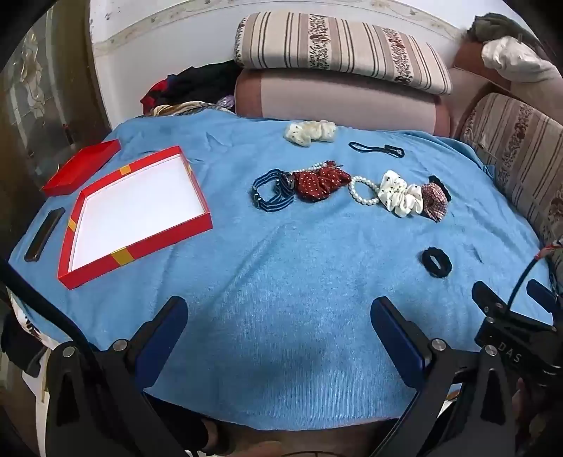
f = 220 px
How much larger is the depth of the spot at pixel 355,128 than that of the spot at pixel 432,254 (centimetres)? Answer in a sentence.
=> The distance from the camera to the spot at pixel 355,128 exceeds that to the spot at pixel 432,254 by 38.8 cm.
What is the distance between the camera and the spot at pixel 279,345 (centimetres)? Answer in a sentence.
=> As far as I can tell, the spot at pixel 279,345 is 18.8 cm from the camera.
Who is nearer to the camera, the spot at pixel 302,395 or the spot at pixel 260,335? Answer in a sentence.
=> Checking the spot at pixel 302,395 against the spot at pixel 260,335, the one with less depth is the spot at pixel 302,395.
